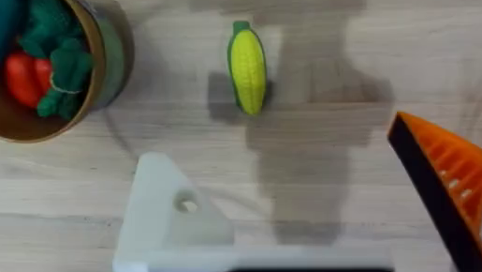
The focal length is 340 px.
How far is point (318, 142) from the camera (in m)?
0.369
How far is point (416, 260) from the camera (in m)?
0.376
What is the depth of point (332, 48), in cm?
35.7
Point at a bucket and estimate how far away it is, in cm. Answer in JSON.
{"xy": [110, 50], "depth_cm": 31.6}
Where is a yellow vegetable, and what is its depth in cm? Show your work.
Position in the image: (247, 68)
Edges: (247, 22), (247, 113)
Apparent span = 113 − 22 = 91 px
True span ≈ 9.3 cm
Depth = focal length × true span ÷ apparent span = 340 × 9.3 ÷ 91 = 34.7 cm
